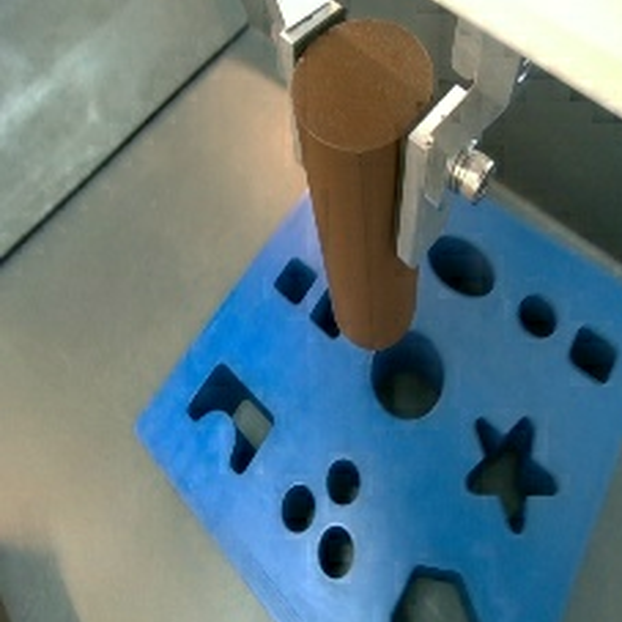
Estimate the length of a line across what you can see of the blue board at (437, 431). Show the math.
True size: about 24.3 cm
Edge pixels: (192, 344), (603, 490)
Apparent size = sqrt((603 - 192)^2 + (490 - 344)^2) = 436 px
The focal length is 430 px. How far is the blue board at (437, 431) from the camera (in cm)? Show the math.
Depth = focal length * true size / apparent size = 430 * 24.3 / 436 = 24.0 cm
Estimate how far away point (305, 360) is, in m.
0.264
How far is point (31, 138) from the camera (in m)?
0.411
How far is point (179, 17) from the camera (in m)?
0.473
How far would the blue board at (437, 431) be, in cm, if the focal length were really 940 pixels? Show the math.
Depth = focal length * true size / apparent size = 940 * 24.3 / 436 = 52.4 cm
